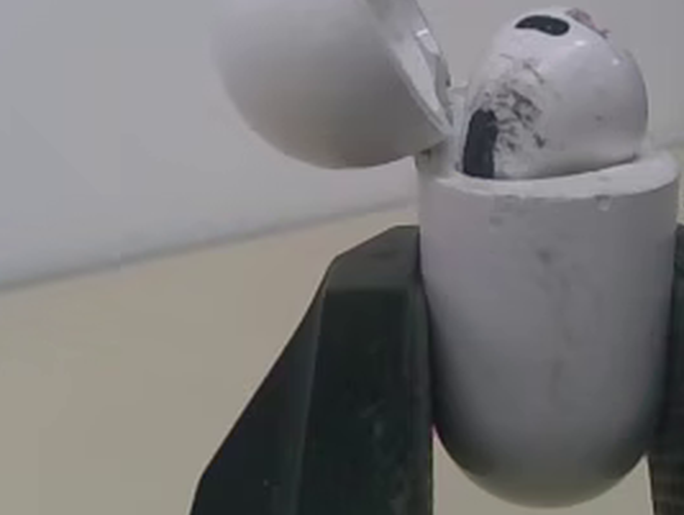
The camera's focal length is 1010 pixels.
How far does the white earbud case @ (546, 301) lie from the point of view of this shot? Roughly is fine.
Around 0.07 m.
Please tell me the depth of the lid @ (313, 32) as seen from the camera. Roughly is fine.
Around 0.07 m.
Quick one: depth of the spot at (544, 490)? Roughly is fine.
Around 0.08 m.
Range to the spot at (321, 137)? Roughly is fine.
Around 0.08 m.
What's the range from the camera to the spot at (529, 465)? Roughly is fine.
Around 0.08 m.
